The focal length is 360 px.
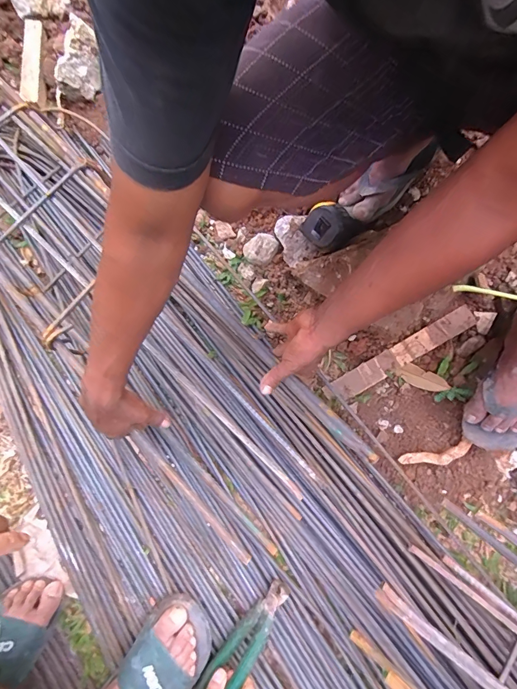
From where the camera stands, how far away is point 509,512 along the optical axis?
1.973 feet

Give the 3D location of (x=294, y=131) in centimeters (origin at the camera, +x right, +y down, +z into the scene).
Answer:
(3.4, -20.2, 34.1)

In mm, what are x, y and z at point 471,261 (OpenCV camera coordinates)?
(184, -71, 310)

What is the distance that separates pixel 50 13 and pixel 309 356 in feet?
3.062

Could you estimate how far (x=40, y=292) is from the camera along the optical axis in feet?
2.076

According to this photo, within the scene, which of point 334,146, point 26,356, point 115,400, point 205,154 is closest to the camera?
point 205,154

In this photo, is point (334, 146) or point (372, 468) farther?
point (372, 468)

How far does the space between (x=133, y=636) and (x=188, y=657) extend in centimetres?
10.9

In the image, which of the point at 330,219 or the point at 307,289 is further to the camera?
the point at 307,289

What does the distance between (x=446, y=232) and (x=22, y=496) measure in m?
0.759

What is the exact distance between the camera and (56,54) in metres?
0.768

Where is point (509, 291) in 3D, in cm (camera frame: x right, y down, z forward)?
(43.3, -9.2, 62.2)

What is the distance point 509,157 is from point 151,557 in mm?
681

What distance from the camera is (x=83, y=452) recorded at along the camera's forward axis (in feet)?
2.057

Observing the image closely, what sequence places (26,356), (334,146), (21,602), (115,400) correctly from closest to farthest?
(334,146) → (115,400) → (21,602) → (26,356)

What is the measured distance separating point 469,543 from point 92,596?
618 millimetres

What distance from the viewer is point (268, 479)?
0.580m

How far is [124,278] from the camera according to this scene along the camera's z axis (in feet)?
1.158

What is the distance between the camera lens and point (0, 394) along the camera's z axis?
2.109 ft

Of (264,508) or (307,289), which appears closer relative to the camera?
(264,508)

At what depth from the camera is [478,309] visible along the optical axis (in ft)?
2.115

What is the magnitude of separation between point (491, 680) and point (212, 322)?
58.6 centimetres

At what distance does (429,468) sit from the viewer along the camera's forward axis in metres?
0.615
